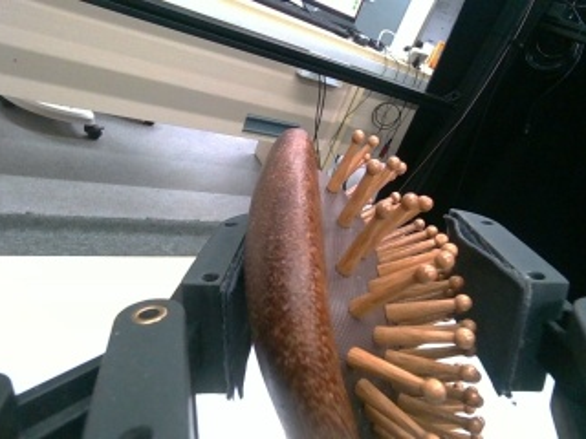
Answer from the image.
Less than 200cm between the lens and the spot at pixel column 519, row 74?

yes

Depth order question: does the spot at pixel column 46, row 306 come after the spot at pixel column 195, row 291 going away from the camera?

yes

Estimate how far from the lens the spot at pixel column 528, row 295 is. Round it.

about 7cm

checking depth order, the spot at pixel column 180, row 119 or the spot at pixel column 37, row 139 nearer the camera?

the spot at pixel column 180, row 119

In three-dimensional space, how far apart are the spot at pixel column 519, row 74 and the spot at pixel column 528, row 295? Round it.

about 139cm

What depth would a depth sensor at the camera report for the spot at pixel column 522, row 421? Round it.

about 33cm

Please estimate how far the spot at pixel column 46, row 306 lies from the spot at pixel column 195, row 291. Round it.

about 26cm

